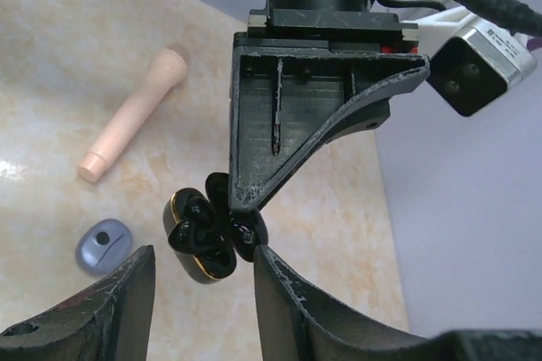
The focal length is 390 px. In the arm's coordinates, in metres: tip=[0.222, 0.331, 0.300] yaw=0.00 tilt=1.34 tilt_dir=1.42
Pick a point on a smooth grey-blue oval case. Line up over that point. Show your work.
Smooth grey-blue oval case: at (104, 247)
Where the gripper would land: (43, 331)
Offset right in the picture: about 0.039 m
Offset up in the picture: about 0.081 m
Picture right, in the arm's axes = (cos(yaw), sin(yaw)) = (cos(0.00), sin(0.00)) = (1.000, 0.000)
Picture up, in the arm's axes = (-sin(yaw), cos(yaw)) = (0.000, 1.000)
Move = offset right * picture right + offset up * picture up = 0.039 * (1.000, 0.000) + 0.081 * (0.000, 1.000) = (0.039, 0.081) m
Target = tip + move = (0.222, 0.331) + (0.039, 0.081) = (0.261, 0.412) m
Length of the move = sqrt(0.039^2 + 0.081^2) = 0.090 m
Already lined up (within 0.02 m)? 0.090 >= 0.02, so no
